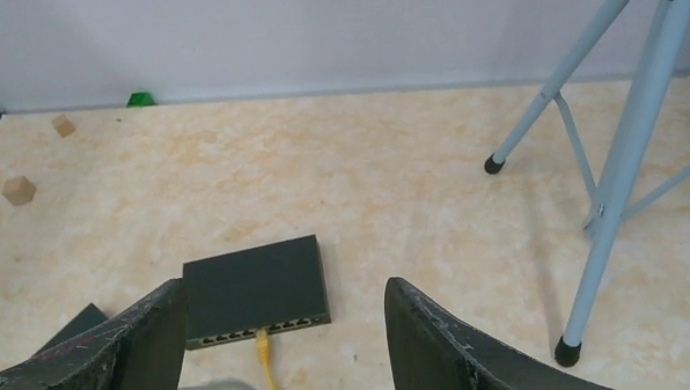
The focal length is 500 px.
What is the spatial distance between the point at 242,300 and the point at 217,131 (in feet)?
1.047

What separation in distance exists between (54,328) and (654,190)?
0.676m

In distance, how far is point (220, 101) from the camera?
2.625 feet

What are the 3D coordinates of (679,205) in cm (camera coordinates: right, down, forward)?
(34.3, 1.2, 54.6)

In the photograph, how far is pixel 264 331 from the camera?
50.2 cm

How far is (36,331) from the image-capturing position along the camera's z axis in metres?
0.564

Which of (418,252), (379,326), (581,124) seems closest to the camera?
(379,326)

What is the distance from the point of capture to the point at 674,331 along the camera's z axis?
46.3cm

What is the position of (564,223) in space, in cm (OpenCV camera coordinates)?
(23.1, 3.1, 55.1)

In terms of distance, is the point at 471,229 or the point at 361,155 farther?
the point at 361,155

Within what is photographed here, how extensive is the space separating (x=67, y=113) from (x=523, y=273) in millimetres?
792

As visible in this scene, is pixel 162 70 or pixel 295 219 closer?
pixel 295 219

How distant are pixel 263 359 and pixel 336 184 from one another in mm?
243

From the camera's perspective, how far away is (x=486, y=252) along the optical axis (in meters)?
0.543

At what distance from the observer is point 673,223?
53.2cm

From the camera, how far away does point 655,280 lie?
1.627ft

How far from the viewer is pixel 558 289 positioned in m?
0.504

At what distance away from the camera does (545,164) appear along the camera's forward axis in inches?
23.94

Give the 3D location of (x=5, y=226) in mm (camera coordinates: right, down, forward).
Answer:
(-503, 46, 693)

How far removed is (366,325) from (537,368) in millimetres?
437

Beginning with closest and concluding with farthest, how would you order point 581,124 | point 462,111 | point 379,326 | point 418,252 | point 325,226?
1. point 379,326
2. point 418,252
3. point 325,226
4. point 581,124
5. point 462,111

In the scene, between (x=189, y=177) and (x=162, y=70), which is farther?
(x=162, y=70)

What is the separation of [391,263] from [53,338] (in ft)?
1.267
